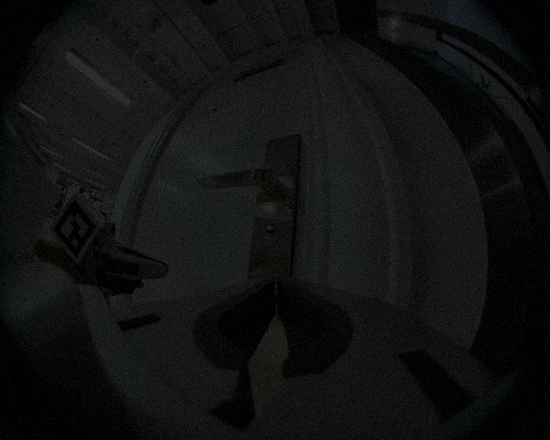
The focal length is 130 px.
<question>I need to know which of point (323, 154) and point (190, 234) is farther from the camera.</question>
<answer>point (190, 234)</answer>
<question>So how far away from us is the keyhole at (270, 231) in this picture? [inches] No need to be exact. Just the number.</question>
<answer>8</answer>
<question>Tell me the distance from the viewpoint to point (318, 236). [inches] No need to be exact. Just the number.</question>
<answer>6</answer>
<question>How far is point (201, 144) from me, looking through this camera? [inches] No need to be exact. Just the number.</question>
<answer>15</answer>
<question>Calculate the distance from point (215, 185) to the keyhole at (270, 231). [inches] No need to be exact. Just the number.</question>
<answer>5</answer>
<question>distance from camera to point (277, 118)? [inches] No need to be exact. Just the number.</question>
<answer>11</answer>
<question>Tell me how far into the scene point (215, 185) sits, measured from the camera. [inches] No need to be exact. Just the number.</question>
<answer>8</answer>
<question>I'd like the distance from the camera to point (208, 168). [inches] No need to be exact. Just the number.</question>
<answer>13</answer>
